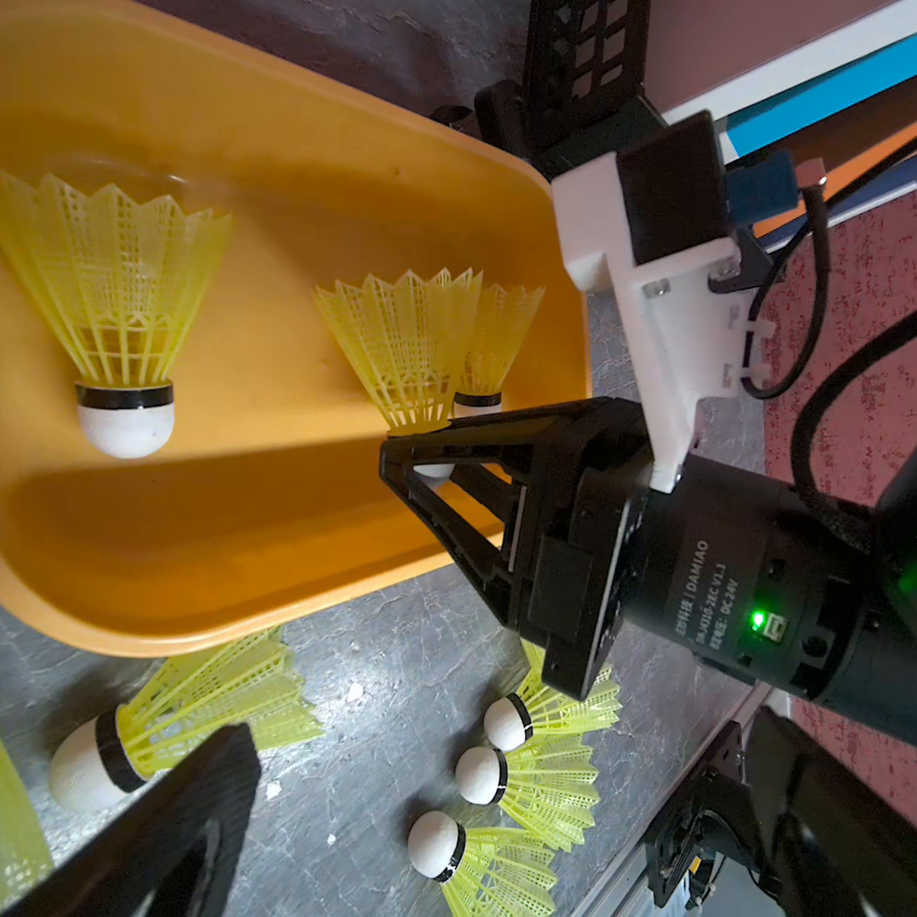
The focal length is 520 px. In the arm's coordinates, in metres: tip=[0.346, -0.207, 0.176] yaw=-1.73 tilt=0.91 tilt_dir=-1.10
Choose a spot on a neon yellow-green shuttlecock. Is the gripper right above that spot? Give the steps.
Neon yellow-green shuttlecock: pixel (237, 682)
Going straight down, the gripper lands at: (283, 630)
Offset right in the picture ~ -0.007 m
Offset up in the picture ~ -0.019 m
Picture right, in the arm's axes = (cos(yaw), sin(yaw)) = (cos(-1.73), sin(-1.73)) = (-0.159, -0.987)
Picture up, in the arm's axes = (-sin(yaw), cos(yaw)) = (0.987, -0.159)
Move = offset right * picture right + offset up * picture up = -0.007 * (-0.159, -0.987) + (-0.019) * (0.987, -0.159) = (-0.018, 0.010) m
New position = tip + move = (0.346, -0.207) + (-0.018, 0.010) = (0.328, -0.197) m
Distance to move = sqrt((-0.018)**2 + 0.010**2) = 0.021 m
Lined up (within 0.02 m)? 0.021 >= 0.02, so no
